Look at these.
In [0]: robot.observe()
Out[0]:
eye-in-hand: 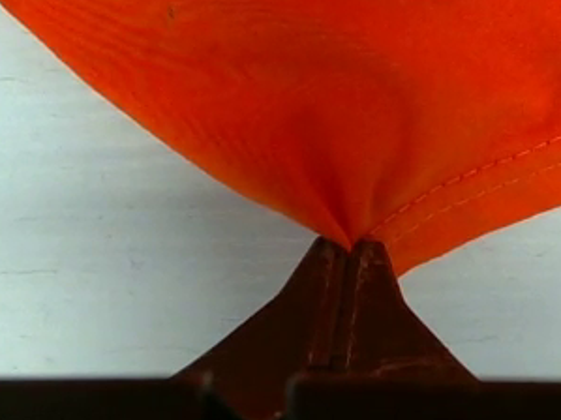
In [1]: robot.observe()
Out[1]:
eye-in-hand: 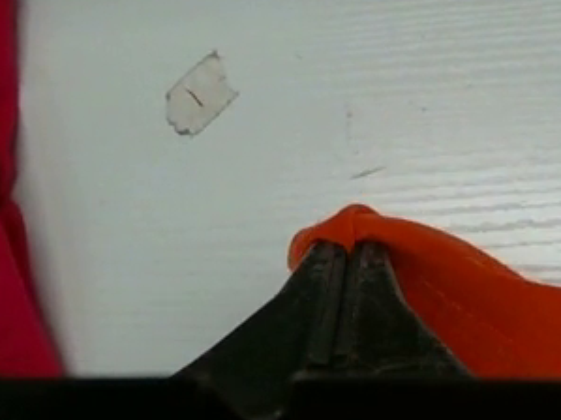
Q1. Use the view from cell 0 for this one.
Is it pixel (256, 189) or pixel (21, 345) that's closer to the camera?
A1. pixel (256, 189)

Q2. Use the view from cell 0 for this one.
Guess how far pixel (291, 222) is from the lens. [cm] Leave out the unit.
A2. 16.3

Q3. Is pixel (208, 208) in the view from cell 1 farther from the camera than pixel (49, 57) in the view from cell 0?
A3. yes

